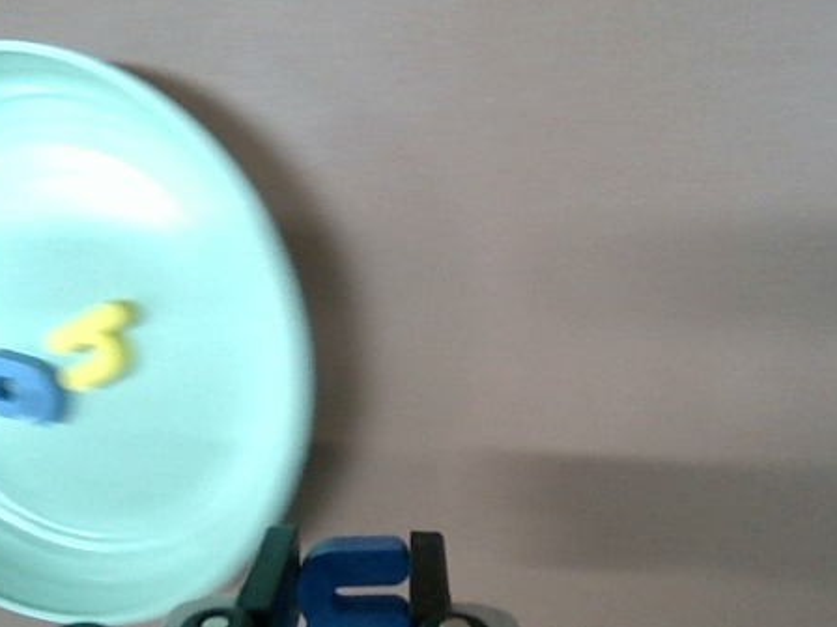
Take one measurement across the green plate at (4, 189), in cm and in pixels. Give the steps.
Real span: about 19.7 cm
Edges: (53, 47), (53, 618)
Span in pixels = 618 - 47 = 571 px
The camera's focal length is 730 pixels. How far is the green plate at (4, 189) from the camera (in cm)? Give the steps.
Distance from the camera = focal length * real span / span in pixels = 730 * 19.7 / 571 = 25.2 cm
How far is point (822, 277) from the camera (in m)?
0.203
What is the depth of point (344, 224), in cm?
23.2
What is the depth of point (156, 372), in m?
0.252
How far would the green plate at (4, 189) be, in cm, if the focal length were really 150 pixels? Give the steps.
Distance from the camera = focal length * real span / span in pixels = 150 * 19.7 / 571 = 5.2 cm
